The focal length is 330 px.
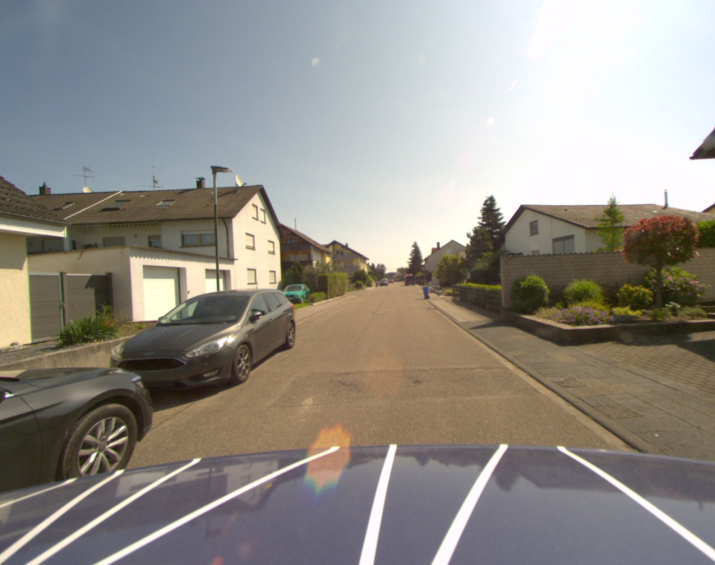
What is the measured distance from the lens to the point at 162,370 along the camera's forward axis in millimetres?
4633

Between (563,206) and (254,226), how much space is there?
1064 inches

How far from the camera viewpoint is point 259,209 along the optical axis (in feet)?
97.5

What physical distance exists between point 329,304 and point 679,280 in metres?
19.1

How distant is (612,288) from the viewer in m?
9.74

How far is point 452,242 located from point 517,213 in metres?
49.8

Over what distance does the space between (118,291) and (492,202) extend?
118 ft

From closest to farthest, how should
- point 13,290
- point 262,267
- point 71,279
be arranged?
point 13,290 < point 71,279 < point 262,267

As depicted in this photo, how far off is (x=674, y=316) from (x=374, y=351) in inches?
296

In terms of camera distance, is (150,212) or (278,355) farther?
(150,212)

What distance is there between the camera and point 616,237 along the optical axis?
54.3ft

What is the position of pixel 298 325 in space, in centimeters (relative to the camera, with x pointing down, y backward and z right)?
(175, -1381, -231)

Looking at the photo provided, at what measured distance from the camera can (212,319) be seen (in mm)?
7173

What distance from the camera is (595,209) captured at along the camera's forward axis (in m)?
26.2

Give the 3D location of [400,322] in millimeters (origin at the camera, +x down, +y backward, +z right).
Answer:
(1487, -12218, 1693)

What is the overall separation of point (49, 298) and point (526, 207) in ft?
96.6

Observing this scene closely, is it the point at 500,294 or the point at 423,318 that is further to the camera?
the point at 423,318

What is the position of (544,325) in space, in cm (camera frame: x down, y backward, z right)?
(109, -785, 480)

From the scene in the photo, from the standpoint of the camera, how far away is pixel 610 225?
17.1 metres

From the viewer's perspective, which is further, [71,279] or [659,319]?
[71,279]

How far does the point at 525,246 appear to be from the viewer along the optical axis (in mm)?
27976

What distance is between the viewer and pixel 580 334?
661cm

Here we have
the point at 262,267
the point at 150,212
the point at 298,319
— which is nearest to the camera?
the point at 298,319
